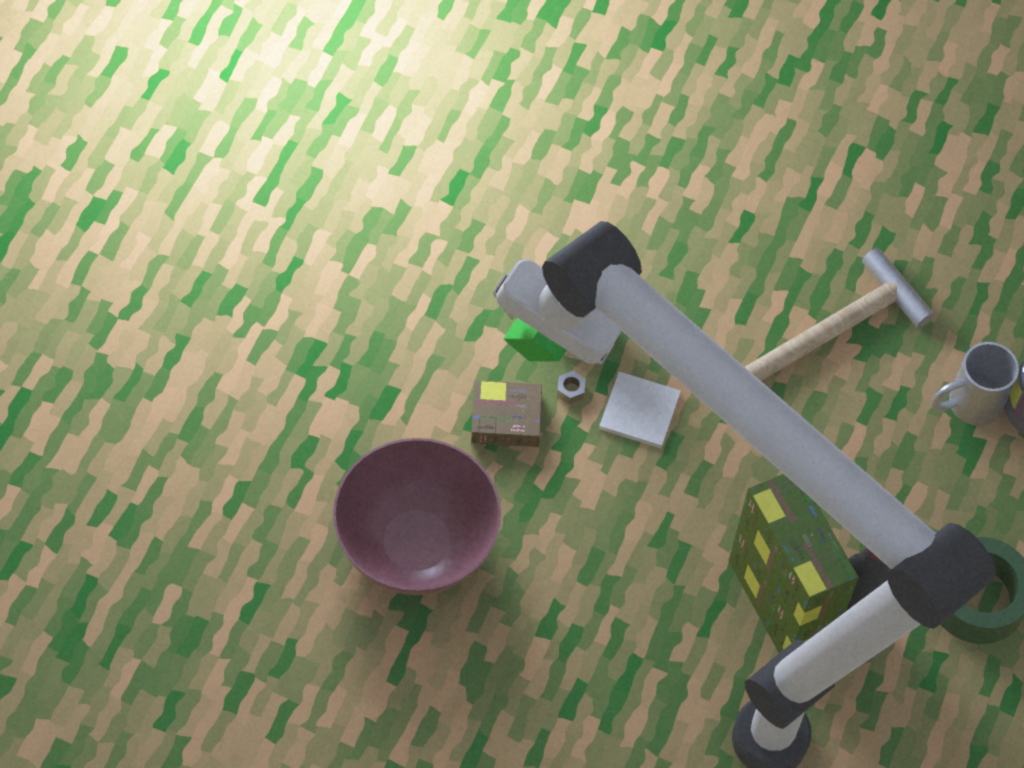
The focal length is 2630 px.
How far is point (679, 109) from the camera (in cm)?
334.8
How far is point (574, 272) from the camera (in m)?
2.495
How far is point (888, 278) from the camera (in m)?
3.214
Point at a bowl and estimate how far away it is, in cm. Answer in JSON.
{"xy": [417, 515], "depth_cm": 306.3}
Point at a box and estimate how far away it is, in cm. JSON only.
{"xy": [506, 413], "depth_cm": 310.2}
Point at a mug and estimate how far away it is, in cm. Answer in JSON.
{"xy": [980, 384], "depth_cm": 317.3}
